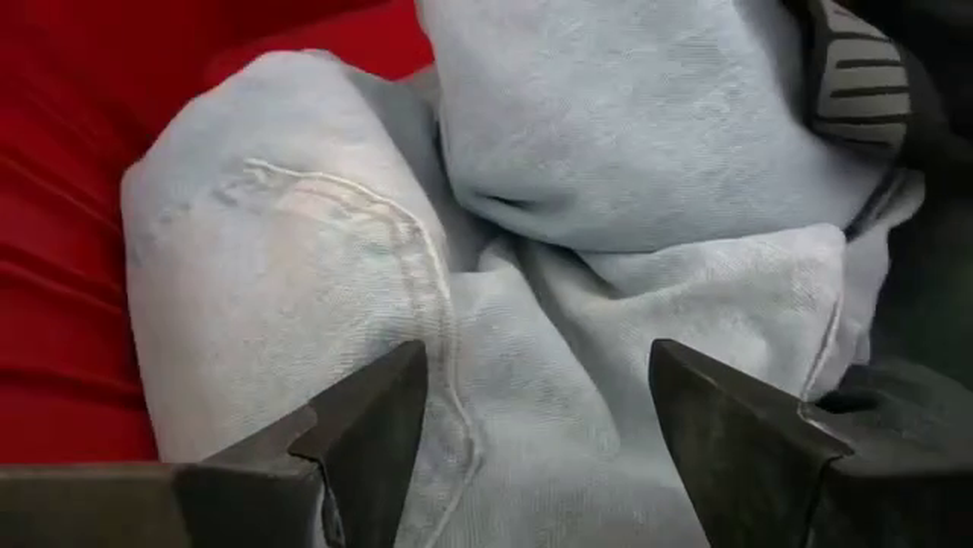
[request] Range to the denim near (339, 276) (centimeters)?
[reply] 11.8 centimeters
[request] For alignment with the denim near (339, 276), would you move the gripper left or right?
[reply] left
